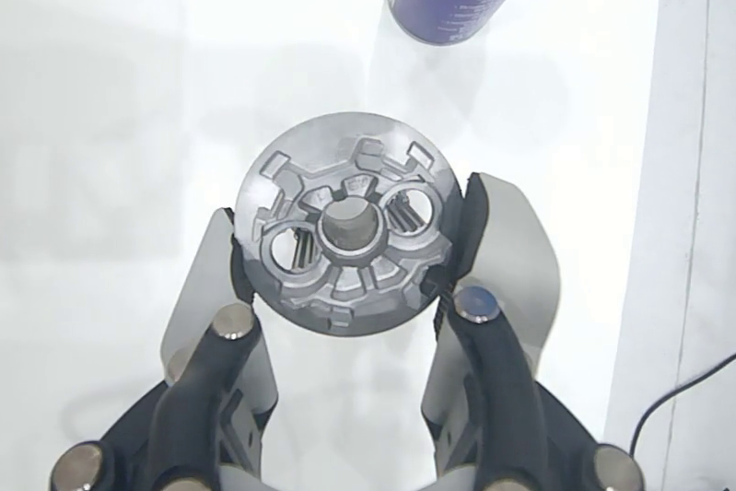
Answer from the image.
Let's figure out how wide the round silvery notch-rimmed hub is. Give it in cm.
5.2
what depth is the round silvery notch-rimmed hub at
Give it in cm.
10.2
